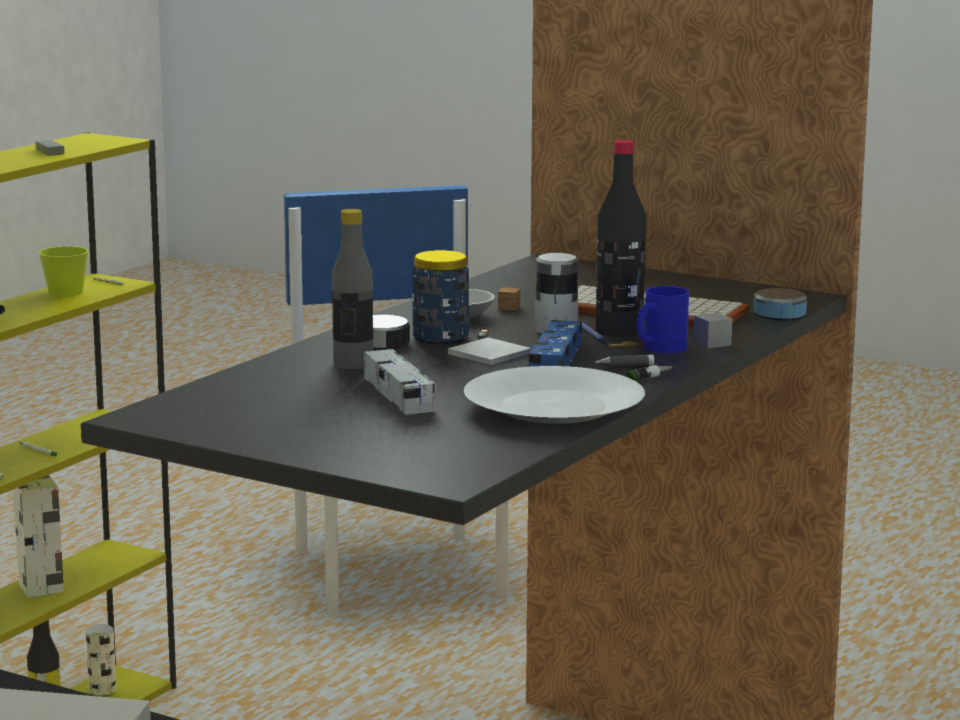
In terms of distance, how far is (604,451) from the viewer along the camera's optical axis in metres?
3.81

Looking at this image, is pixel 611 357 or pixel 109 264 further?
pixel 109 264

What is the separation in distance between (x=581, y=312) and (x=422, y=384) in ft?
1.98

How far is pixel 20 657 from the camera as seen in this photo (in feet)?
13.89

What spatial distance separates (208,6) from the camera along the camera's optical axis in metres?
7.44

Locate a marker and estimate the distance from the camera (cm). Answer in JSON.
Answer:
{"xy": [647, 372], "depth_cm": 297.9}

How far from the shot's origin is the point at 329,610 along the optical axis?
4.45m

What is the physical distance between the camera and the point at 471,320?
3310 mm

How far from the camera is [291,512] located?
16.674 feet

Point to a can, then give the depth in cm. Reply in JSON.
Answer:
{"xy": [390, 332], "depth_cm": 312.7}

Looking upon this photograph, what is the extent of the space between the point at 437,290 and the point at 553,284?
0.18 meters

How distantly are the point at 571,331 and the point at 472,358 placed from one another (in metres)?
0.16

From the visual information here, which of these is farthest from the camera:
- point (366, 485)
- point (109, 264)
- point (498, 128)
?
point (109, 264)

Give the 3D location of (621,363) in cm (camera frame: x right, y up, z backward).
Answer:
(20.9, -0.5, -303.9)

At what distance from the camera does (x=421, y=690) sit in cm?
408.8

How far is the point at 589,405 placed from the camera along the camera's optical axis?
9.337 ft

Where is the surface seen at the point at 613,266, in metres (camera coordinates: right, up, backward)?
(0.207, 0.145, -3.187)

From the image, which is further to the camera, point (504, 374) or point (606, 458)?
point (606, 458)

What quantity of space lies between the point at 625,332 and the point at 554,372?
29.5cm
